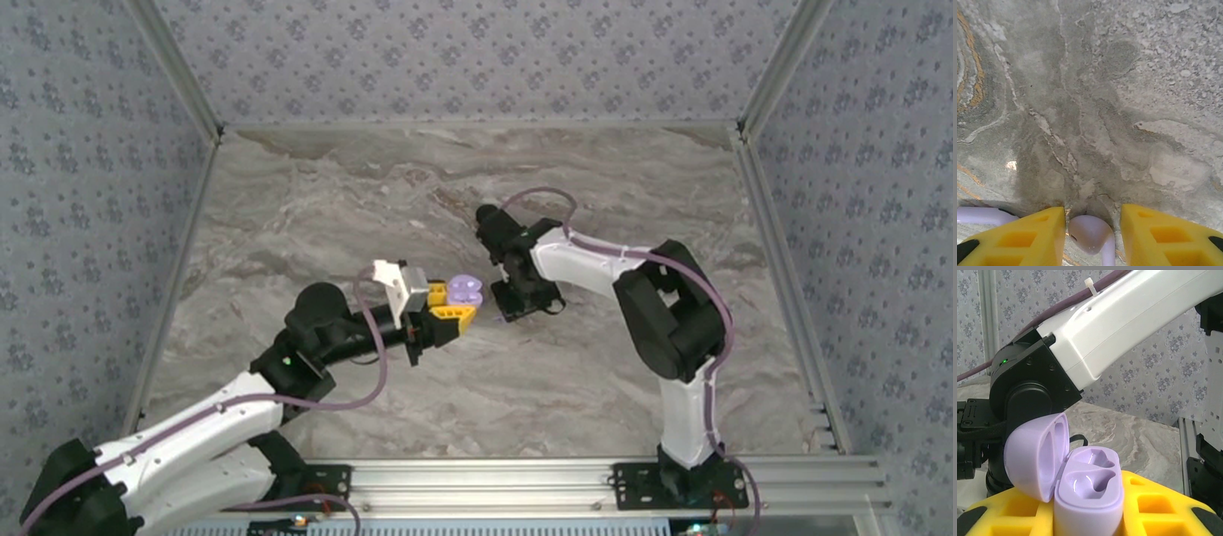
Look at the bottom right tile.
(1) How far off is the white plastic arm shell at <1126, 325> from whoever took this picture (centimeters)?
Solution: 18.2
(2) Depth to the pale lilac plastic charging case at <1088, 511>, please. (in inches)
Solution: 2.1
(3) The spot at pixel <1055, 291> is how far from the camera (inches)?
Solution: 27.2
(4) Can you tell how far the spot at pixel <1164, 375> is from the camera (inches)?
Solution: 27.2
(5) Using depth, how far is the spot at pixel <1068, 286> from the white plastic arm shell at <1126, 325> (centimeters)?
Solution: 58.2
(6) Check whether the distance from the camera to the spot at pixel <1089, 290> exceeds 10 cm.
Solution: yes
